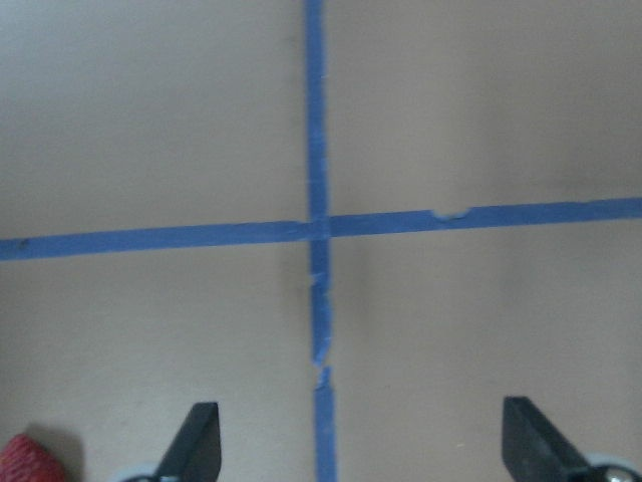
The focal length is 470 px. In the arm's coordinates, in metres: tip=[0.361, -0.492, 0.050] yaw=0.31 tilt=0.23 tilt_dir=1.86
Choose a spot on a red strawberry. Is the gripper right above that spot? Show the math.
Red strawberry: pixel (25, 462)
Spot straight below the gripper: (350, 383)
Error right in the picture ~ -0.138 m
Error up in the picture ~ -0.027 m
Picture right, in the arm's axes = (cos(yaw), sin(yaw)) = (cos(0.31), sin(0.31)) = (0.952, 0.305)
Picture up, in the arm's axes = (-sin(yaw), cos(yaw)) = (-0.305, 0.952)
Move = error right * picture right + error up * picture up = -0.138 * (0.952, 0.305) + (-0.027) * (-0.305, 0.952) = (-0.123, -0.068) m
Target = tip + move = (0.361, -0.492) + (-0.123, -0.068) = (0.238, -0.560) m
Distance to move = sqrt((-0.123)**2 + (-0.068)**2) = 0.141 m
Lined up (within 0.02 m)? 0.141 >= 0.02, so no
